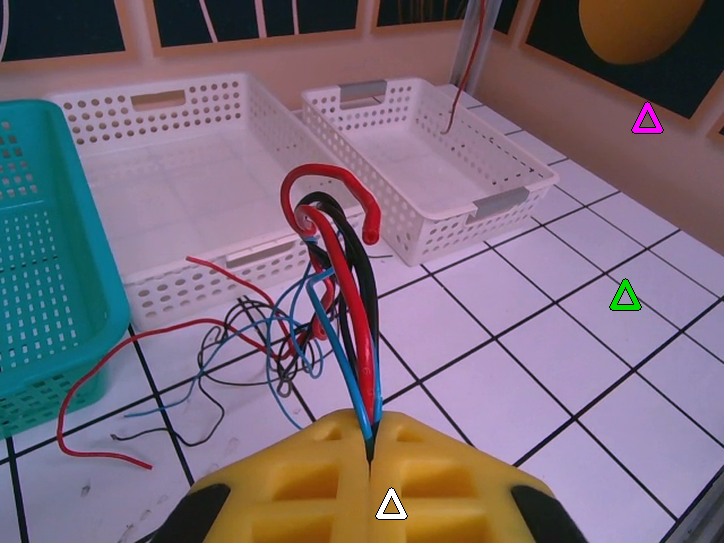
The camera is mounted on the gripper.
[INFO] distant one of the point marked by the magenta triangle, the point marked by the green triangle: the point marked by the magenta triangle
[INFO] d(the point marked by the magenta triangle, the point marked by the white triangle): 0.804m
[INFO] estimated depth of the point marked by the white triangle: 0.060m
